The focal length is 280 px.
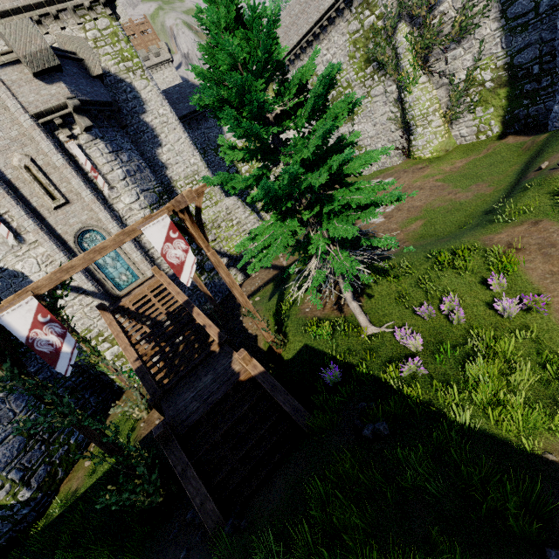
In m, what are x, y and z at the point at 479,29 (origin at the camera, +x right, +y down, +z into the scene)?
(12.41, -15.56, 17.38)

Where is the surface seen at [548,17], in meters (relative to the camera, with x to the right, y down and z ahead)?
(14.61, -14.23, 15.20)

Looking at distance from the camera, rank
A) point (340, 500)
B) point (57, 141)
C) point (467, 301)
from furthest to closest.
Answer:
point (57, 141)
point (467, 301)
point (340, 500)

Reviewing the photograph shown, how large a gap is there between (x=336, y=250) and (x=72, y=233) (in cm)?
1440

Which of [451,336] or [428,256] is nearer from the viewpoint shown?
[451,336]

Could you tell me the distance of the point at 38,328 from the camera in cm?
675

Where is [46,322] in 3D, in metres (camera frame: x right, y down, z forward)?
(-5.67, 1.05, 6.81)

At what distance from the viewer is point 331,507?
4.99 m

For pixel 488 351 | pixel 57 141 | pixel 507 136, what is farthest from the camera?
pixel 507 136

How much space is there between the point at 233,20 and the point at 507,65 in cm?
2003

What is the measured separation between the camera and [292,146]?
24.0ft

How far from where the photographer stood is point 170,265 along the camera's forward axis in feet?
26.7

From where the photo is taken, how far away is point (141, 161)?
58.4ft

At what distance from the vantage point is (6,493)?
1152 cm

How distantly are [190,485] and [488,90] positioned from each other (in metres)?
26.9

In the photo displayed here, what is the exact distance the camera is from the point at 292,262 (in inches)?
771

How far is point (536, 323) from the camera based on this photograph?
7555 millimetres

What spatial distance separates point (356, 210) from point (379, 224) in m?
12.5

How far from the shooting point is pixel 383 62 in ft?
72.5

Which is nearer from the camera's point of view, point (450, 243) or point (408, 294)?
point (408, 294)

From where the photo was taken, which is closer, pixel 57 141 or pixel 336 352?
pixel 336 352

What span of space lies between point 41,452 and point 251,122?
1672cm

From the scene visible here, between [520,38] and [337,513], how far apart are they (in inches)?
992
